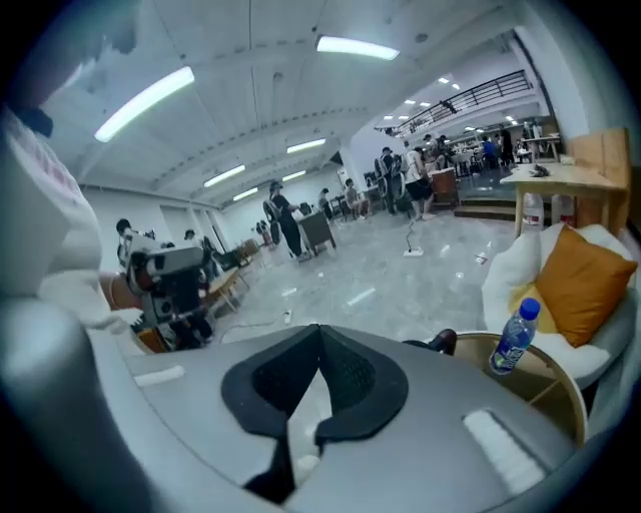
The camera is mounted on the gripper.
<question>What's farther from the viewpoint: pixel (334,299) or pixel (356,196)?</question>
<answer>pixel (356,196)</answer>
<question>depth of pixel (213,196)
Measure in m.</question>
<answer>4.53 m</answer>
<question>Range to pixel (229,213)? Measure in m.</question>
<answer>4.81 m</answer>
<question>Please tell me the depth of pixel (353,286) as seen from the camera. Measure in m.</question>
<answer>1.58 m</answer>
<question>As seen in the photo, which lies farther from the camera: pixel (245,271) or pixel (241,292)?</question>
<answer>pixel (245,271)</answer>
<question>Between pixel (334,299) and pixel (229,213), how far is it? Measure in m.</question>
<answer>5.04 m</answer>
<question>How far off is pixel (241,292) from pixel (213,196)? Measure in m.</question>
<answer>3.93 m</answer>
